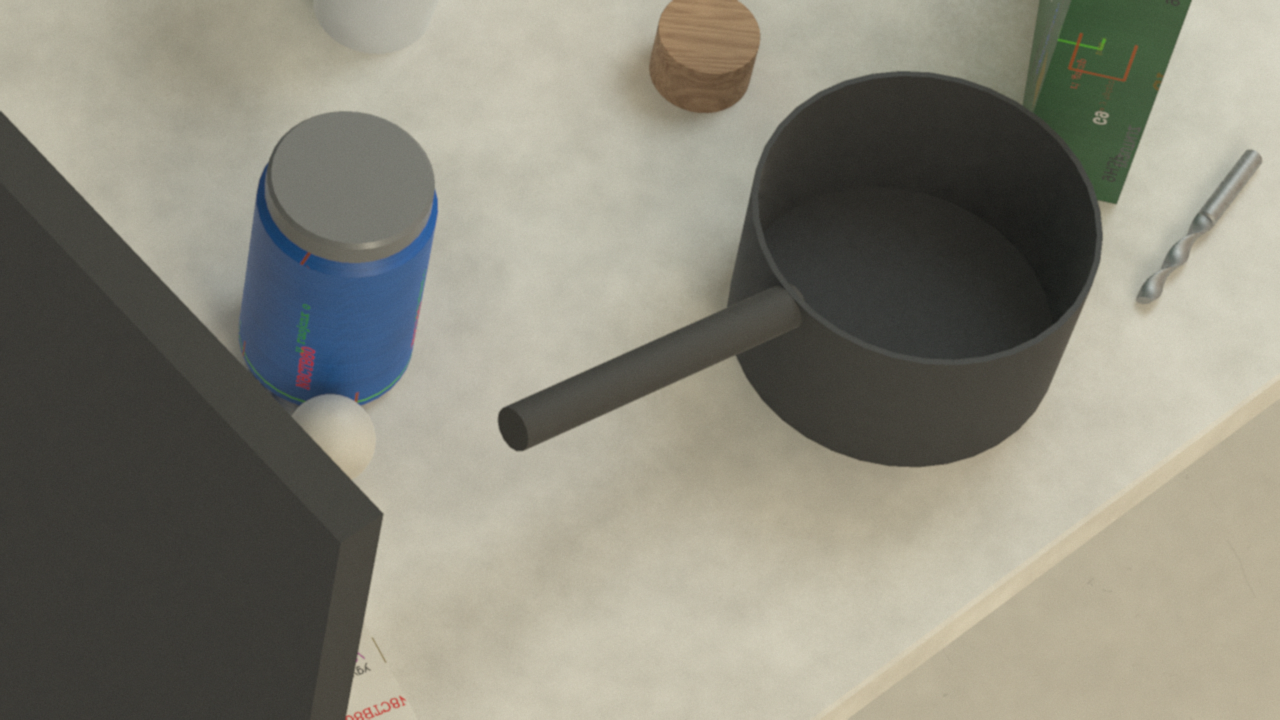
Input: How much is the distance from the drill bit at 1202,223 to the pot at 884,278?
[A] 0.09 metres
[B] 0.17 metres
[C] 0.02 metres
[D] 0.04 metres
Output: B
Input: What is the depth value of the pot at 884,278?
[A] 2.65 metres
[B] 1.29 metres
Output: A
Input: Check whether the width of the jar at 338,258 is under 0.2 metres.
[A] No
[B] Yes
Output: B
